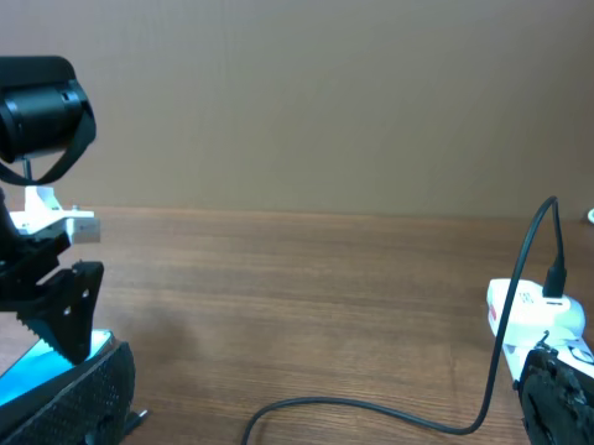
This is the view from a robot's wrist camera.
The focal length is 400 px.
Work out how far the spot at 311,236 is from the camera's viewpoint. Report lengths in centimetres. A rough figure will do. 58cm
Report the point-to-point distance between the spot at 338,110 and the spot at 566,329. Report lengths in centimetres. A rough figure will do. 41cm
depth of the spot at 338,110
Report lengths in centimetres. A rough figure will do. 58cm
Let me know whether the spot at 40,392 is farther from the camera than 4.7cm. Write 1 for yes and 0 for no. 1
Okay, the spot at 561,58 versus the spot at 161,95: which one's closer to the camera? the spot at 561,58
